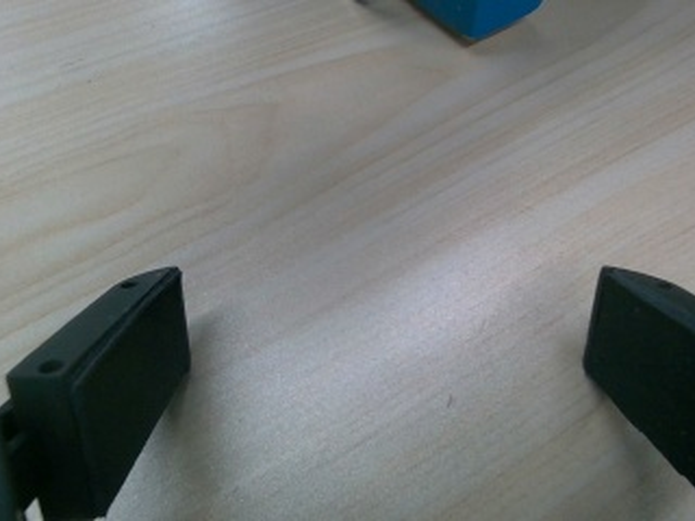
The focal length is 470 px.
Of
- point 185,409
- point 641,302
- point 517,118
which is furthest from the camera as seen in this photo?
point 517,118

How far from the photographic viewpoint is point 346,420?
0.097 meters

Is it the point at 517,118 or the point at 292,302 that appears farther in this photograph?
the point at 517,118

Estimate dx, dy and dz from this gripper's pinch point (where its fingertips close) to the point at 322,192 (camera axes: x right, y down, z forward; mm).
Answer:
(-14, -25, 10)

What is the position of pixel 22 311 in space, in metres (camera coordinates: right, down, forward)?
(-0.075, 0.012, 0.107)

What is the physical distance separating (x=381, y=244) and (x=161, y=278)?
5.4 centimetres

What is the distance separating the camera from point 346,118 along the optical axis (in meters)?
0.136

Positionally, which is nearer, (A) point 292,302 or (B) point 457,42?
(A) point 292,302

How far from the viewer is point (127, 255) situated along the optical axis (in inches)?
4.48

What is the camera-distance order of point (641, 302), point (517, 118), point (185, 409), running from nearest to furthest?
point (641, 302) < point (185, 409) < point (517, 118)

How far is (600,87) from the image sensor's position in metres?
0.143

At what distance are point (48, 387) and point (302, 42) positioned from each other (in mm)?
129

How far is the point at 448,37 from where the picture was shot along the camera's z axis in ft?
0.502

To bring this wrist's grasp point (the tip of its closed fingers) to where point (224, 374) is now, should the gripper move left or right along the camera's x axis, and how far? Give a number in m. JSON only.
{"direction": "left", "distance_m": 0.034}

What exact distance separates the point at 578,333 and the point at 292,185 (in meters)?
0.078

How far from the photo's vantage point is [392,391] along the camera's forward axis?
0.326 ft

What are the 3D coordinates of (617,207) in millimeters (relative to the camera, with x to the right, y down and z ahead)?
(70, -14, 123)

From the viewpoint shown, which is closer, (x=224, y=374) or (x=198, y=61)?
(x=224, y=374)

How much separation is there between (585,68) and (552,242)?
0.220 feet

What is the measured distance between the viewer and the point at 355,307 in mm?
108

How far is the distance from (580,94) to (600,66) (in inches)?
0.61

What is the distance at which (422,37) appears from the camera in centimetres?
15.3

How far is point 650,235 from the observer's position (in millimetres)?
119

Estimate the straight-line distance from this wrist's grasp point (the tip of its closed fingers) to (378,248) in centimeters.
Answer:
1.1

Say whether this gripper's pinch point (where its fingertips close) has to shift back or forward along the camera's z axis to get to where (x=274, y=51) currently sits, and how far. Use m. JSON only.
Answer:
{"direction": "forward", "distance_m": 0.035}

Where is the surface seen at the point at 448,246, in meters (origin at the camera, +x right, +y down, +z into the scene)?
(0.025, -0.003, 0.116)
